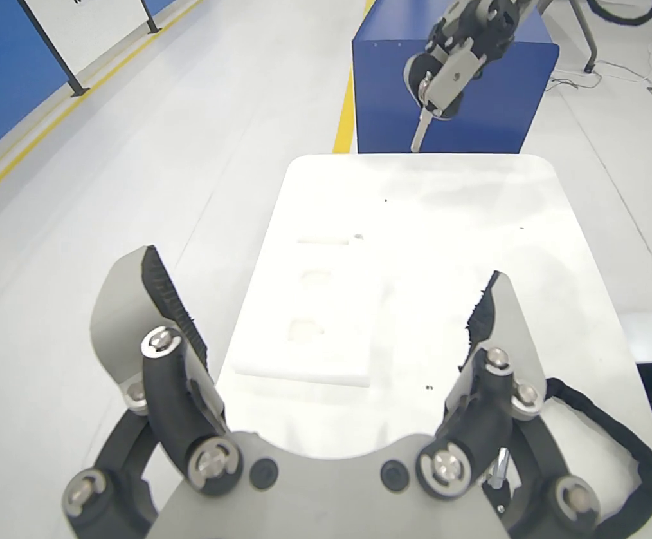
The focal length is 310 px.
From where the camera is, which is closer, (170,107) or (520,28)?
(520,28)

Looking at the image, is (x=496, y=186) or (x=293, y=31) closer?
(x=496, y=186)

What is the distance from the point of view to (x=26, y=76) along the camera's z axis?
2.230m

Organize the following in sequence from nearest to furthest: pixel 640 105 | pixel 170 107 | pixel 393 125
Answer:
pixel 393 125, pixel 640 105, pixel 170 107

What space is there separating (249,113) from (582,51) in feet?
8.213

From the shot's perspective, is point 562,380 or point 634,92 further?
point 634,92

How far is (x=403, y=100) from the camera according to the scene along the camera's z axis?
68.6 centimetres

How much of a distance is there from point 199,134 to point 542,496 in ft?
7.523

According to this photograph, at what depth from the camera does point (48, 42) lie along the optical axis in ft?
7.659

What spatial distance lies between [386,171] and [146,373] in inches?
27.09

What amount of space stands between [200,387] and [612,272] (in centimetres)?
155.9

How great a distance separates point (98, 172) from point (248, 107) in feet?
3.480

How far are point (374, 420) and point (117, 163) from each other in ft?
7.339

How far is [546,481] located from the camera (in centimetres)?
6.7

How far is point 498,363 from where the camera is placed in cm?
8.4

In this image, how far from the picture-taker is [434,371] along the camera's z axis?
17.20 inches

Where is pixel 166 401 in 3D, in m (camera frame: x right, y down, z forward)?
(-0.038, 0.031, 0.073)

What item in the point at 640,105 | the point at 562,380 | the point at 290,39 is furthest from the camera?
the point at 290,39

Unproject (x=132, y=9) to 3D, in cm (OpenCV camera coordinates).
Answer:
(-209.6, -279.6, 305.8)

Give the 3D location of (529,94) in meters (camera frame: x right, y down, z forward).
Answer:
(0.428, -0.365, 0.604)

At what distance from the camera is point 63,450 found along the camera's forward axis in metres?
1.014

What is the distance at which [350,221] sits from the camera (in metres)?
0.601

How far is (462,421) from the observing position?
7.3cm
